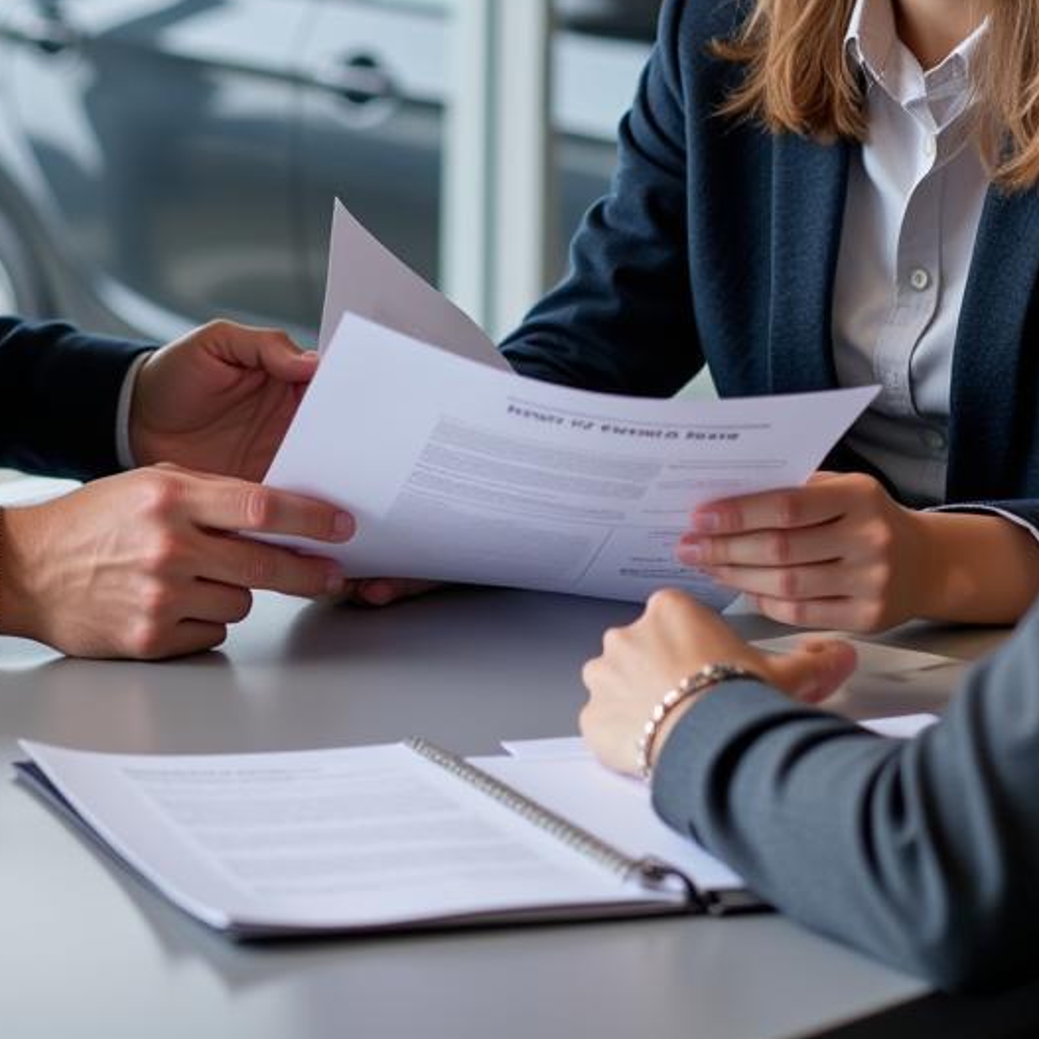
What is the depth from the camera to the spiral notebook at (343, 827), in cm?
122.8
